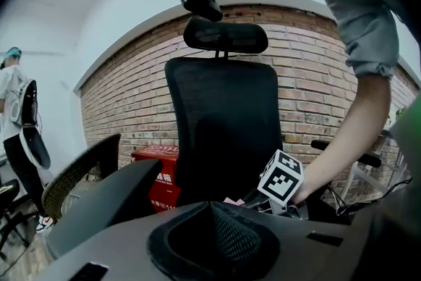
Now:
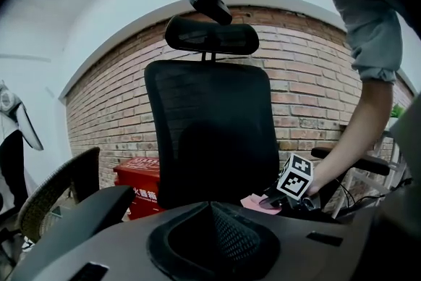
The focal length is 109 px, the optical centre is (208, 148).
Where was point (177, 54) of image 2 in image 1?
[192, 51]
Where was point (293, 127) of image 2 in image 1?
[298, 121]
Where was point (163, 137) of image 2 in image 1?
[182, 127]
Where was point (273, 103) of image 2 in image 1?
[279, 99]
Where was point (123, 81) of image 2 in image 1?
[140, 74]
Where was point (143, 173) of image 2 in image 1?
[160, 157]
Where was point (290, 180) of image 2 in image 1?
moved
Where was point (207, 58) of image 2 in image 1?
[220, 55]
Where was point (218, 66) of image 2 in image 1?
[229, 63]
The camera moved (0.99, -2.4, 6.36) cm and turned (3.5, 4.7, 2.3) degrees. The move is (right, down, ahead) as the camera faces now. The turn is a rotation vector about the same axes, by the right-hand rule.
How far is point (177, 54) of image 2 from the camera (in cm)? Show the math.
Match in image 1: (192, 51)
Lens distortion: too large to triangulate
Depth ~ 50.6 cm
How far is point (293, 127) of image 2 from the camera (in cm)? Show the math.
Match in image 1: (298, 121)
Lens distortion: too large to triangulate
Depth ~ 48.5 cm
